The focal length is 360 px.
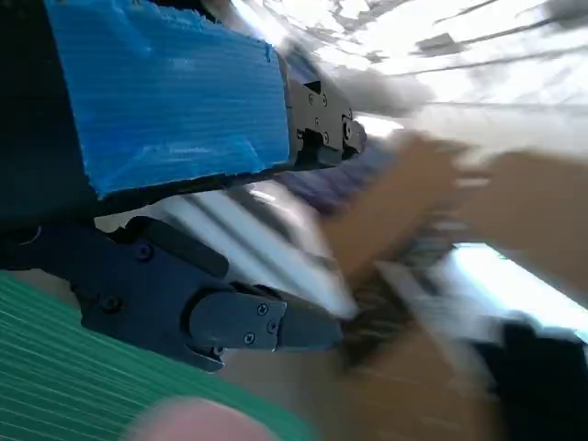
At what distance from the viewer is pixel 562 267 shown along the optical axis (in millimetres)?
2083

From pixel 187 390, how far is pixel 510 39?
355.6cm

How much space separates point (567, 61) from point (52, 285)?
352.7 centimetres

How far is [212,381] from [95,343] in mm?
196

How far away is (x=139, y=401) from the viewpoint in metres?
0.393

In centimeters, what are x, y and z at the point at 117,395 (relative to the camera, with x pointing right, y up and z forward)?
(-18.4, -18.1, 37.5)

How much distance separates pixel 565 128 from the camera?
311.3cm

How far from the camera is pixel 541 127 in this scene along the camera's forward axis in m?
3.334

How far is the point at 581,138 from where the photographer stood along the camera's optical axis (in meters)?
3.036

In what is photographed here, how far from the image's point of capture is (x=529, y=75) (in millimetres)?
3053

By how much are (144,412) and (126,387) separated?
3.4cm

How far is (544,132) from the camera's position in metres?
3.337

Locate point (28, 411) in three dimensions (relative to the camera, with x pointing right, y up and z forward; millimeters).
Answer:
(-219, -156, 296)

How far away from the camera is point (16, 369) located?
12.19 inches

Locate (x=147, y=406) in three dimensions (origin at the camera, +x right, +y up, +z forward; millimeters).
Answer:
(-162, -205, 398)

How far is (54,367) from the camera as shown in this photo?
33.9 cm
